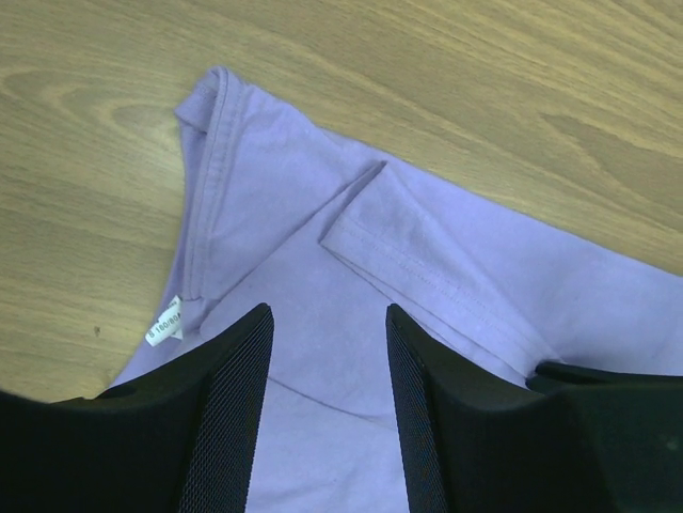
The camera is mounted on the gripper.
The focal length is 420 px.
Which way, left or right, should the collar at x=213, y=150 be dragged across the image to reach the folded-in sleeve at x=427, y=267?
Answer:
right
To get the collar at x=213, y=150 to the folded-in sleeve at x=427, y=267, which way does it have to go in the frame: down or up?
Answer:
down
